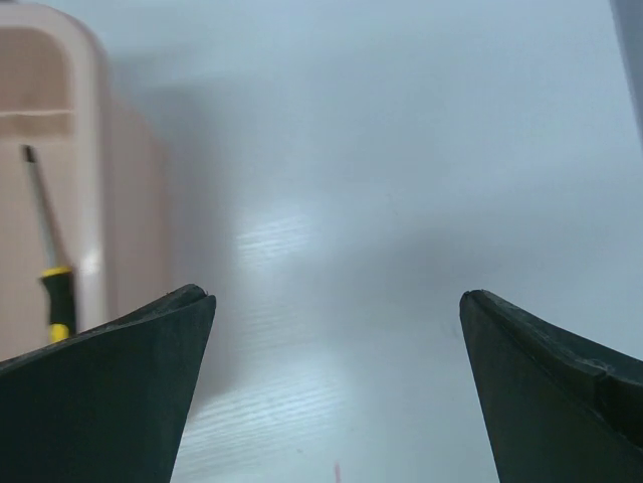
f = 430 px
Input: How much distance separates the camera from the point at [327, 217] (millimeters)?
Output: Approximately 342 mm.
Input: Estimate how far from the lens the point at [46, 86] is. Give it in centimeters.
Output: The camera is 27.5 cm from the point at [46, 86].
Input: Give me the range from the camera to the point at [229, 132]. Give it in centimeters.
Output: It's roughly 34.4 cm from the lens.
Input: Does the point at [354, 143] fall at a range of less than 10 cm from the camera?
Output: No
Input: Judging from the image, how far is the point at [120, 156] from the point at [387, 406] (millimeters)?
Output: 259 mm or so.
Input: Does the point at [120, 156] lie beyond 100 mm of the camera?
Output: Yes
